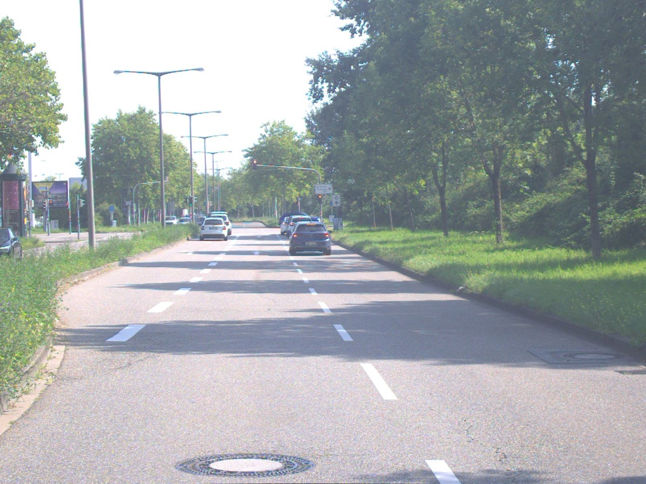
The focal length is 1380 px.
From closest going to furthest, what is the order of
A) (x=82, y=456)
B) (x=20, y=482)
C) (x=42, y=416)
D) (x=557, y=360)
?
1. (x=20, y=482)
2. (x=82, y=456)
3. (x=42, y=416)
4. (x=557, y=360)

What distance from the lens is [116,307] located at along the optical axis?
24152mm

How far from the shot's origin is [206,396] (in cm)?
1176

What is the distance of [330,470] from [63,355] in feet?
24.0

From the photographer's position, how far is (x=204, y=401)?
11582 mm

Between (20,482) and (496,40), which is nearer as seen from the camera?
(20,482)

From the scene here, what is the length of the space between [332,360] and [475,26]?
2025 cm

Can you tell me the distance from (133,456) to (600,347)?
9.14m

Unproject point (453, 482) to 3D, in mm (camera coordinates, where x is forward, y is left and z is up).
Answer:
(8100, -760, -1396)

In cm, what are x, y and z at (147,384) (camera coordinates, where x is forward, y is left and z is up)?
(1274, 162, -130)

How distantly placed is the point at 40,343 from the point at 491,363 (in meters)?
4.76

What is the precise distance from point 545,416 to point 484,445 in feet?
5.06

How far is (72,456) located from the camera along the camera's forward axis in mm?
8789

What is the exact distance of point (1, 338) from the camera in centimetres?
1041

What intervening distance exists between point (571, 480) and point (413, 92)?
40870 mm

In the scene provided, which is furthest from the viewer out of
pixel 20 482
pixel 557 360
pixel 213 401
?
pixel 557 360

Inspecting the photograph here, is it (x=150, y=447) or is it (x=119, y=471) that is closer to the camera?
(x=119, y=471)

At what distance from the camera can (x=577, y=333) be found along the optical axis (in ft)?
61.9

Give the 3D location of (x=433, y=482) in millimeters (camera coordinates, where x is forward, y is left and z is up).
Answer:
(8127, -644, -1400)

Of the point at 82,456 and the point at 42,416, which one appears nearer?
the point at 82,456

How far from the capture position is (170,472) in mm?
8362

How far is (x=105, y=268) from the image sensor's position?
129 ft

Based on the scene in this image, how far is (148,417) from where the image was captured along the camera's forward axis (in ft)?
34.9
